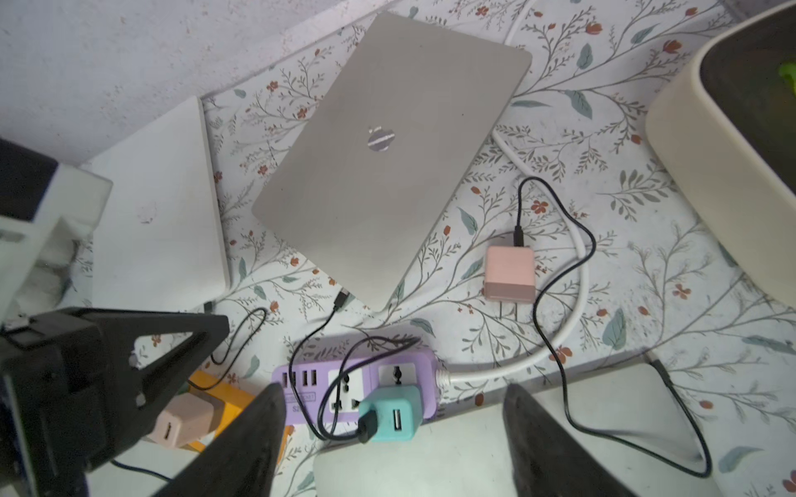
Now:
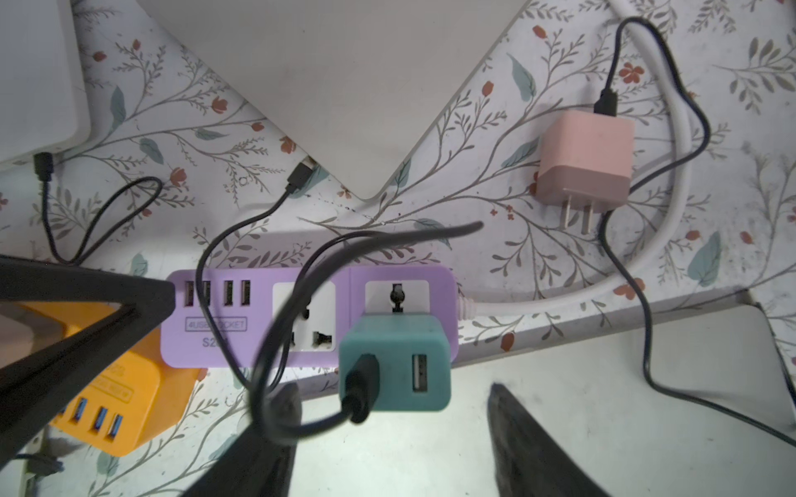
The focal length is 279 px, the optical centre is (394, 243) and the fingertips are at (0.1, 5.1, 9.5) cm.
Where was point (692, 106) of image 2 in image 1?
[580, 225]
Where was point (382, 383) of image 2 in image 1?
[379, 426]
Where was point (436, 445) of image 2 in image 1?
[435, 475]
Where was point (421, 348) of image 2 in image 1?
[398, 405]
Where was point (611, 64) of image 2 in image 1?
[518, 210]
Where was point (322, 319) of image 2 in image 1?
[355, 391]
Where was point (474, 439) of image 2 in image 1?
[458, 470]
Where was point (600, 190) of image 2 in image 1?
[516, 295]
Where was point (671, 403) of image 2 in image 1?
[593, 440]
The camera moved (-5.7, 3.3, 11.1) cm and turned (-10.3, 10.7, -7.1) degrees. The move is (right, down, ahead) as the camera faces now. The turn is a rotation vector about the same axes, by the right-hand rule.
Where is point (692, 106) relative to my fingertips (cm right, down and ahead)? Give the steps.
In image 1: (580, 225)
Lens distortion: small
Corrected for the turn = (580, 225) rotated by (10.3, -10.7, 7.1) degrees = (519, 196)
Disparity in x = 519 - 692 = -173 px
Pixels from centre = 519 - 394 = 125 px
Depth = (focal length * move right - pixels from centre * move ahead) / disparity = (279 * (-5.7) - 125 * 11.1) / (-173) = (-1590.3 - 1387.5) / (-173) = -2977.8 / (-173) = 17.2 cm
Right of the camera ≈ 18.5 cm
Down from the camera ≈ -7.9 cm
From the fingertips = (right, down, depth) - fingertips = (18.5, -7.9, 17.2) - (0.1, 5.1, 9.5) = (18.4, -13.0, 7.7) cm
Between the fingers? no
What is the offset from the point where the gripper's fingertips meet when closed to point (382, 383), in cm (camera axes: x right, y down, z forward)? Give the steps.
In image 1: (379, 426)
Lens distortion: small
Corrected for the turn = (379, 426) rotated by (10.3, -10.7, 7.1) degrees = (311, 360)
Disparity in x = 311 - 382 = -71 px
Pixels from centre = 311 - 394 = -83 px
Depth = (focal length * move right - pixels from centre * move ahead) / disparity = (279 * (-5.7) - (-83) * 11.1) / (-71) = (-1590.3 - (-921.3)) / (-71) = -669 / (-71) = 9.4 cm
Right of the camera ≈ -0.4 cm
Down from the camera ≈ 4.4 cm
From the fingertips = (right, down, depth) - fingertips = (-0.4, 4.4, 9.4) - (0.1, 5.1, 9.5) = (-0.5, -0.7, -0.1) cm
Between the fingers? yes
